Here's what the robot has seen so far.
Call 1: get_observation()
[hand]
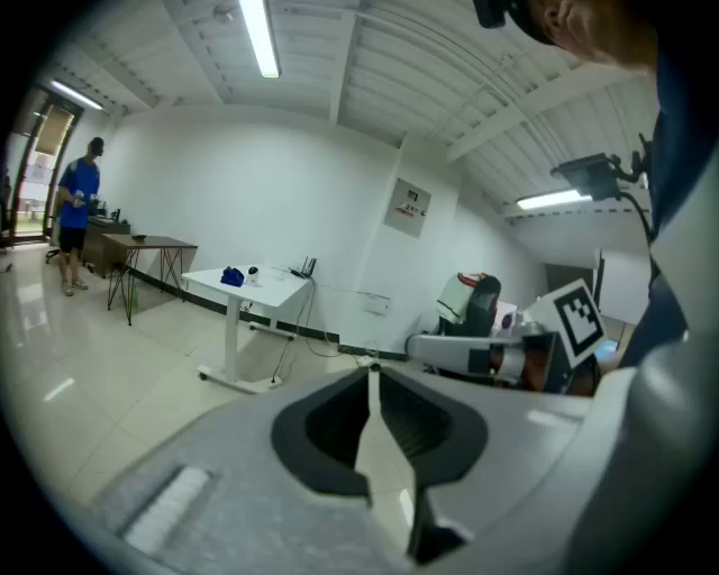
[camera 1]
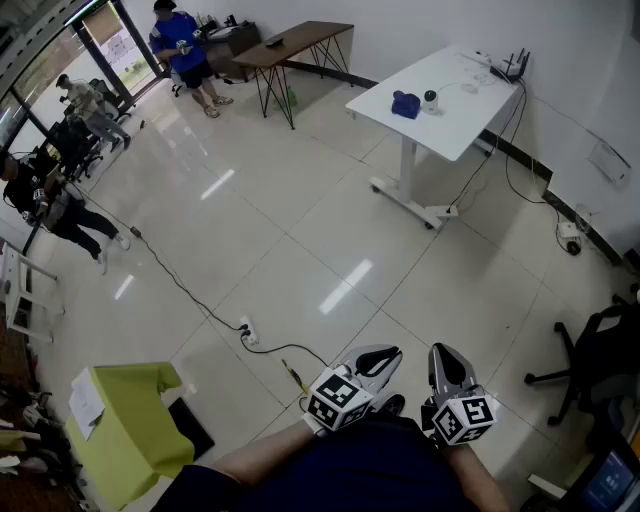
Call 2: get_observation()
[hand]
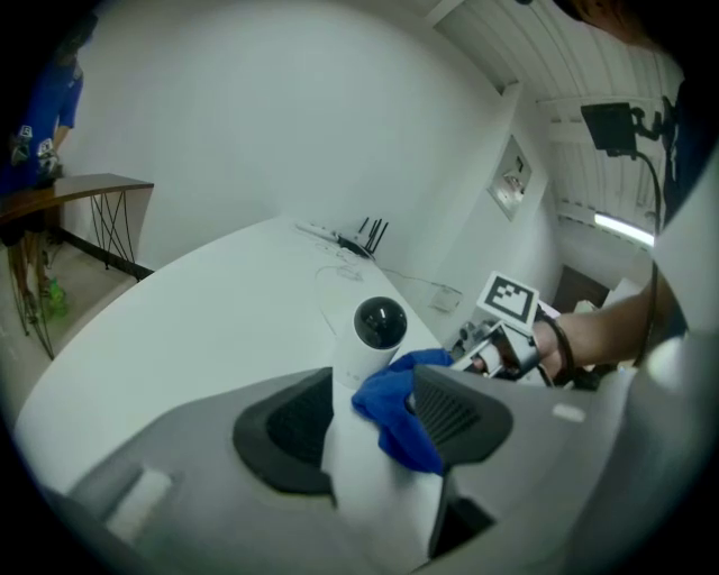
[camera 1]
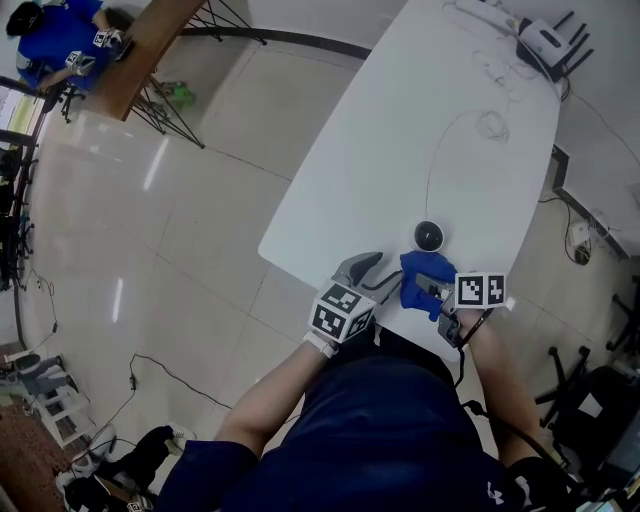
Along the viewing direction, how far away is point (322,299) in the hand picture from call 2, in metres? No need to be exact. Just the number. 0.4
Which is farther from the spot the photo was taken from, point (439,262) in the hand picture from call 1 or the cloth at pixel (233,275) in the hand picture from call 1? point (439,262) in the hand picture from call 1
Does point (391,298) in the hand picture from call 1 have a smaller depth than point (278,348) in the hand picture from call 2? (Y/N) N.
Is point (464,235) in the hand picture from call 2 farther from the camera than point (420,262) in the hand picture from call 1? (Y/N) N.
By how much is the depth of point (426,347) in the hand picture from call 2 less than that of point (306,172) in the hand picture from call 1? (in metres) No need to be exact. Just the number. 1.2
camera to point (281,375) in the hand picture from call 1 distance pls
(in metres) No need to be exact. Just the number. 1.2
